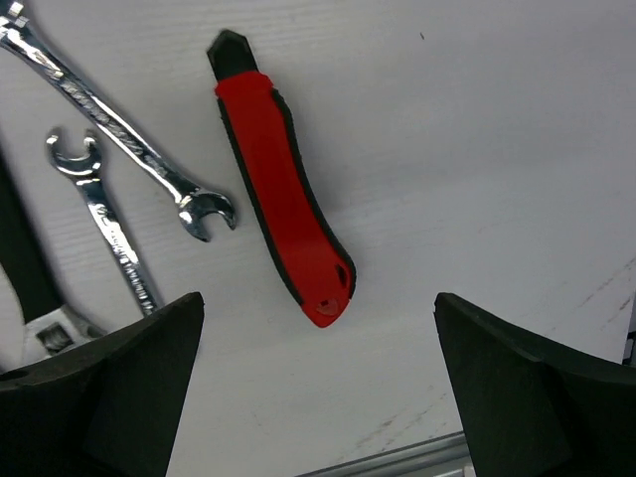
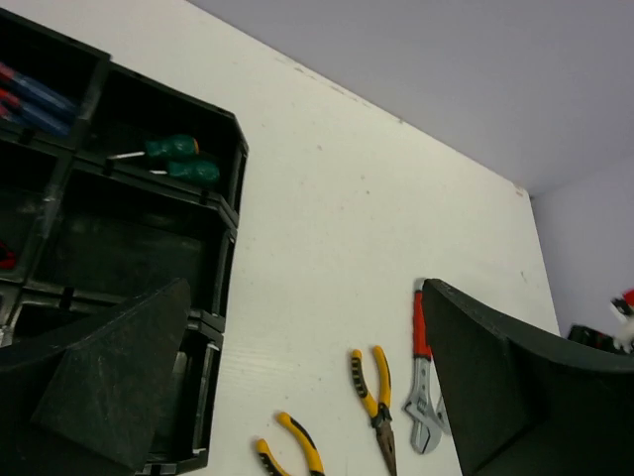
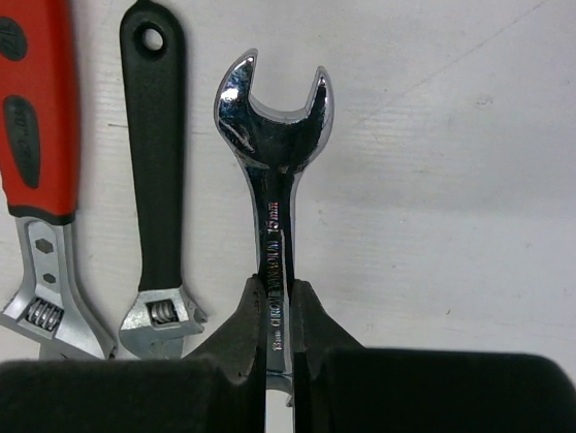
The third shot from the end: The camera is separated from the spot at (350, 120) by 0.20 m.
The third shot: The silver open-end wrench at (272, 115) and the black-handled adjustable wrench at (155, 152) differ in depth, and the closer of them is the silver open-end wrench.
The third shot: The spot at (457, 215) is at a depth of 0.19 m.
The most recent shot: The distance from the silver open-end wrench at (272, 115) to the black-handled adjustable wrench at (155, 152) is 0.08 m.
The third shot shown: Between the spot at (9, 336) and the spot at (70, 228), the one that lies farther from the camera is the spot at (9, 336).
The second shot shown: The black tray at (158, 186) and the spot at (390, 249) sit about 0.37 m from each other.
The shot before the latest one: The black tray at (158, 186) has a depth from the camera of 0.36 m.
